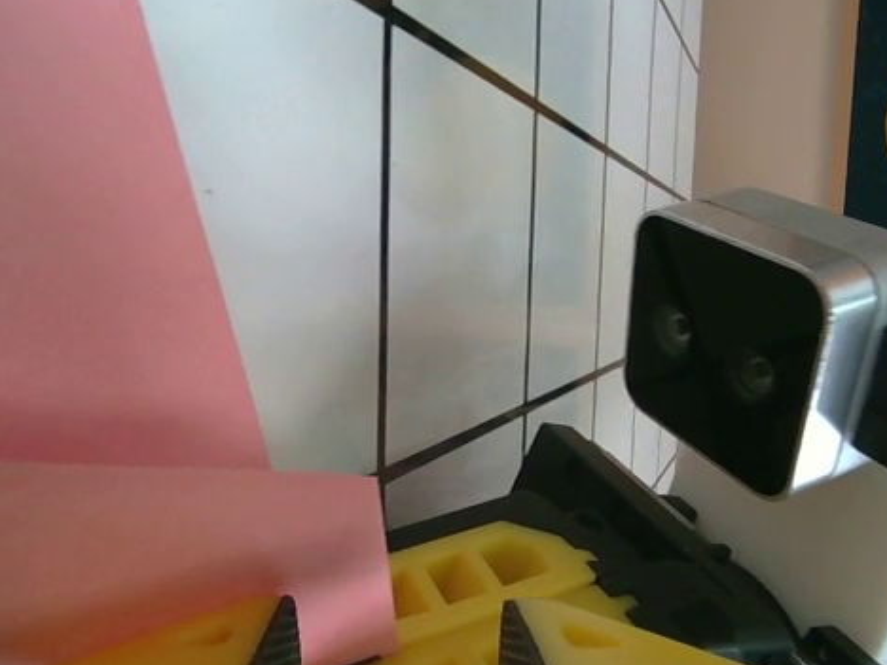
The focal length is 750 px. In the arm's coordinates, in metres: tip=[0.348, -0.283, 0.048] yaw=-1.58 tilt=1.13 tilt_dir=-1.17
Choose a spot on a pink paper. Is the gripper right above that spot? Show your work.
Pink paper: pixel (2, 571)
Where the gripper would land: (168, 577)
Gap right in the image ~ -0.033 m
Gap up in the image ~ 0.014 m
Image right, in the arm's axes = (cos(yaw), sin(yaw)) = (cos(-1.58), sin(-1.58)) = (-0.009, -1.000)
Image up, in the arm's axes = (-sin(yaw), cos(yaw)) = (1.000, -0.009)
Move = gap right * image right + gap up * image up = -0.033 * (-0.009, -1.000) + 0.014 * (1.000, -0.009) = (0.014, 0.033) m
Target = tip + move = (0.348, -0.283) + (0.014, 0.033) = (0.362, -0.250) m
Length of the move = sqrt(0.014**2 + 0.033**2) = 0.036 m
Lined up (within 0.02 m)? 0.036 >= 0.02, so no
